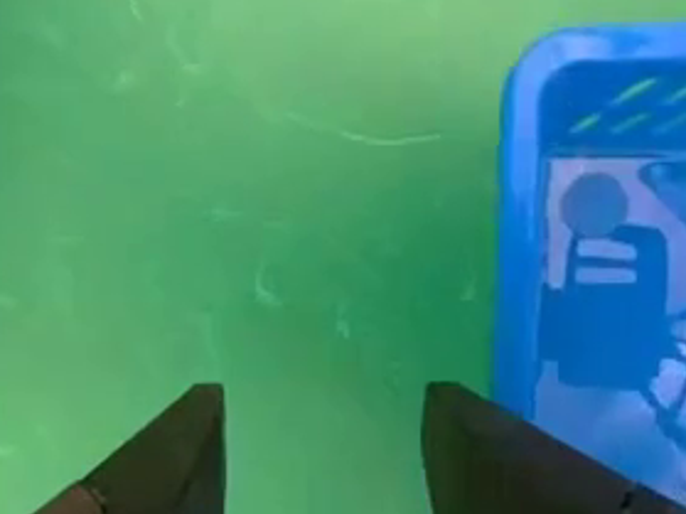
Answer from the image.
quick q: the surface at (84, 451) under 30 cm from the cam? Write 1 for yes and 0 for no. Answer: 1
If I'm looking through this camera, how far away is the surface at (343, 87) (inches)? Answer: about 6.1 in
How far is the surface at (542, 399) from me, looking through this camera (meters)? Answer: about 0.162 m
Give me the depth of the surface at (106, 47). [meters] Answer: about 0.154 m
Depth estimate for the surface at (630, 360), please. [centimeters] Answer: about 16.0 cm
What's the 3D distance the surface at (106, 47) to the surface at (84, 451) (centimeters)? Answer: about 8.6 cm
